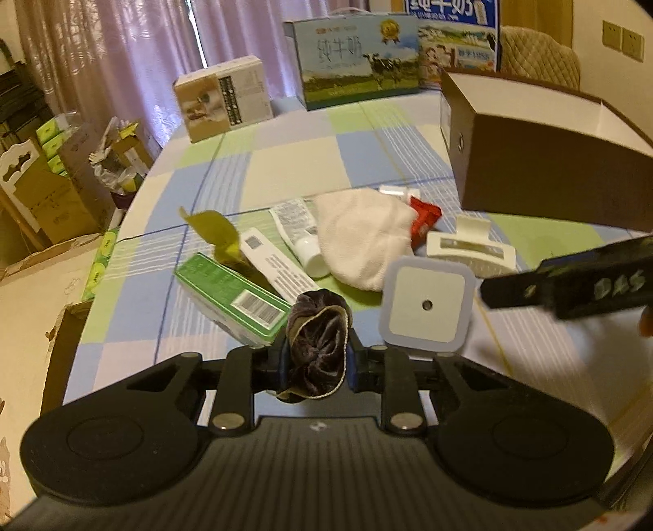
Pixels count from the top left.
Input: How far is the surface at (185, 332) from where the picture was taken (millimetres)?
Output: 260 mm
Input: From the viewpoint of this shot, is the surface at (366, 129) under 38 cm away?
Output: No
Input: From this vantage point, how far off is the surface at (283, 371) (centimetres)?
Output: 10.5 cm
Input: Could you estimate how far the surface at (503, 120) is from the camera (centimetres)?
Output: 23.4 cm
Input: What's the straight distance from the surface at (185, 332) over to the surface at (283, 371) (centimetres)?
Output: 19.3 cm
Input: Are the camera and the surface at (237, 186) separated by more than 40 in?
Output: No
